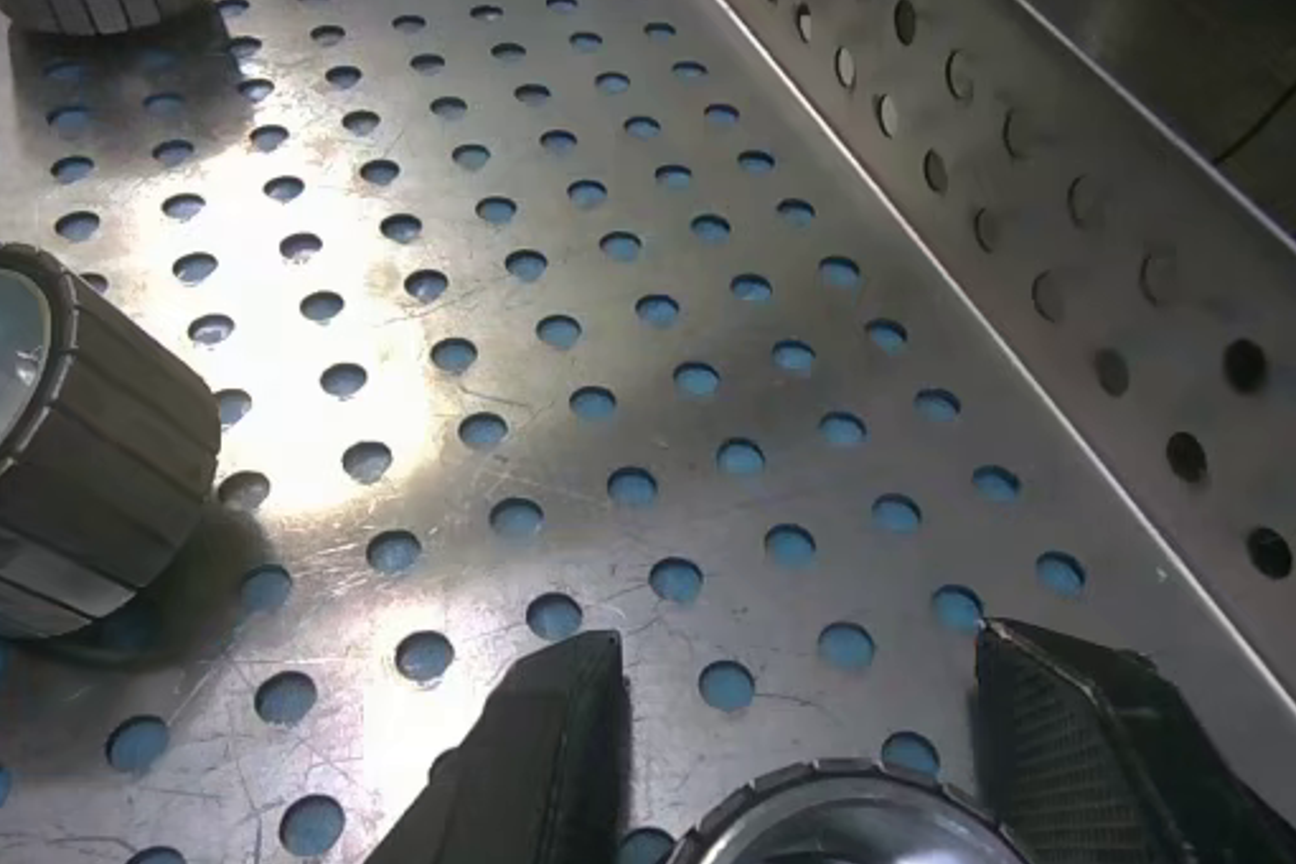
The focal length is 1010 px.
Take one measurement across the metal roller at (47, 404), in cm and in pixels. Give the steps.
Actual size: about 4.2 cm
Endpoints: (47, 255), (47, 634)
Size in pixels = 634 - 255 = 379 px
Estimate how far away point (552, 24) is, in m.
0.205
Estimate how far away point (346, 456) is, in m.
0.137
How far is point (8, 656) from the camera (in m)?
0.118
